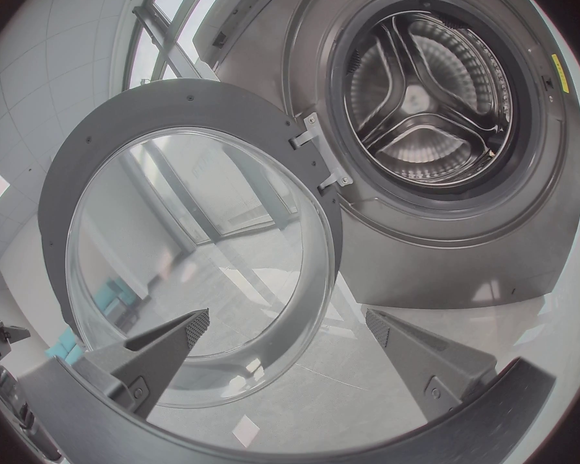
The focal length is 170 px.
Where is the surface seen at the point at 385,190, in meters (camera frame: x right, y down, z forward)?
(0.158, -0.068, 0.253)

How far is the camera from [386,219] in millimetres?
282

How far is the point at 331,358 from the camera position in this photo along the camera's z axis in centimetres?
41.4

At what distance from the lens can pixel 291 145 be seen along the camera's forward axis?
215 millimetres

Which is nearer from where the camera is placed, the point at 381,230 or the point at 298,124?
the point at 298,124

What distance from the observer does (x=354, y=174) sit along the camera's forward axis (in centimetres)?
26.4

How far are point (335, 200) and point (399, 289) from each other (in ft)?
0.97

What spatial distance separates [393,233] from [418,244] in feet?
0.17

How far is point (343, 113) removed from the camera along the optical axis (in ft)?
0.68

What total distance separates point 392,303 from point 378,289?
0.07m

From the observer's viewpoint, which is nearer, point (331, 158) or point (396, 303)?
point (331, 158)

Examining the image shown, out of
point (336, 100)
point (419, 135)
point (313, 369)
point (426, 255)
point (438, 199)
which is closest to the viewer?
point (336, 100)

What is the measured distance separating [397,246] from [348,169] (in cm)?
17.7

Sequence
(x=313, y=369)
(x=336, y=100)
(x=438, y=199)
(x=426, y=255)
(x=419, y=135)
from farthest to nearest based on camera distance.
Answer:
(x=313, y=369), (x=419, y=135), (x=426, y=255), (x=438, y=199), (x=336, y=100)

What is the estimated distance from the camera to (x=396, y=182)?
269mm

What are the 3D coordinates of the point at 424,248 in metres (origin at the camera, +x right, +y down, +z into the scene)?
(0.251, 0.032, 0.266)

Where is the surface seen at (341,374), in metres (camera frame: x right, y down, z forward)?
(0.139, 0.379, 0.363)

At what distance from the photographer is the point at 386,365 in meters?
0.32

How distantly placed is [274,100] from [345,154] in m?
0.15

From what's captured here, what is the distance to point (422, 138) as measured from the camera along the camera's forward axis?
0.35 m

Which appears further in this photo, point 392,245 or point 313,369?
point 313,369

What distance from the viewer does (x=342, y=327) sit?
48.4cm

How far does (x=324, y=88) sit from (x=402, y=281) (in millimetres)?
416
